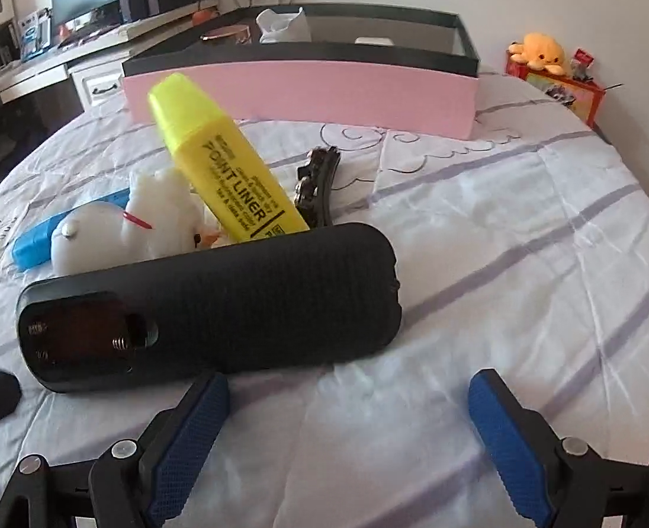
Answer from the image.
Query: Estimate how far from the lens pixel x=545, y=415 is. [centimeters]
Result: 10
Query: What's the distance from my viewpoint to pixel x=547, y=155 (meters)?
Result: 0.21
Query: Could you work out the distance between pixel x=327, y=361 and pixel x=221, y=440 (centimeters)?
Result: 4
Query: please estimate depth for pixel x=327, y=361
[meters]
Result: 0.12
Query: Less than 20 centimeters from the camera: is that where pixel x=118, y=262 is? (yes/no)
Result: Yes.
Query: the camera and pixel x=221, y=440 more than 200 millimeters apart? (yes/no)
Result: No.
